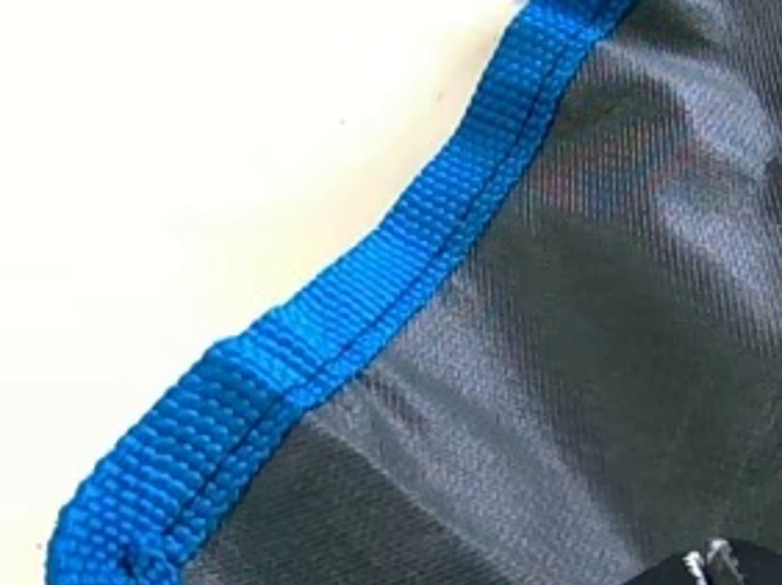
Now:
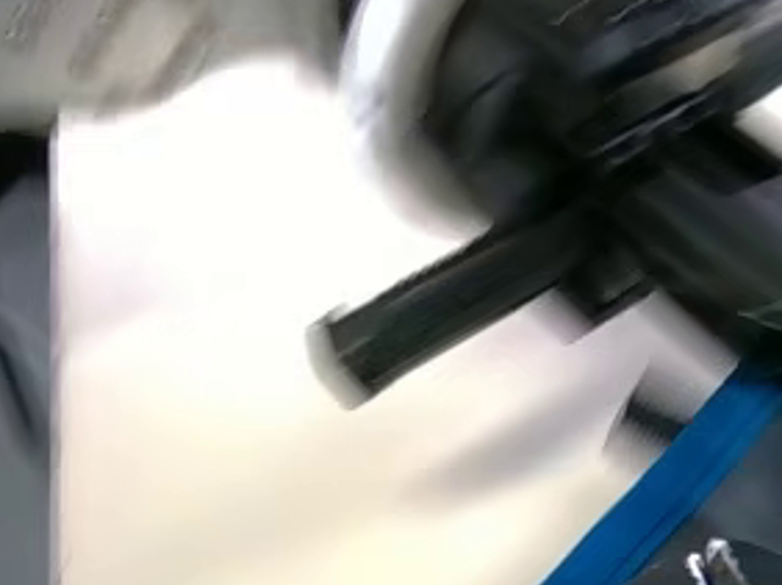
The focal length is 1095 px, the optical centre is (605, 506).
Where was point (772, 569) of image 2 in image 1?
on the gripper
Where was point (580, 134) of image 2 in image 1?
out of view
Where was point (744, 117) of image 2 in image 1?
out of view
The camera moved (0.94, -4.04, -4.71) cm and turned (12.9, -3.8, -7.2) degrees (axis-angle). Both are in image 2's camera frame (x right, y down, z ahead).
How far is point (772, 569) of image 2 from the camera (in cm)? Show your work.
Same point in image 1: it moves with the camera, so can't triangulate
Depth by eye ≈ 8.6 cm
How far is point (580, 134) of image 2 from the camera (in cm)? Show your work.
Same point in image 1: out of view, so can't triangulate
Depth by eye ≈ 16.4 cm
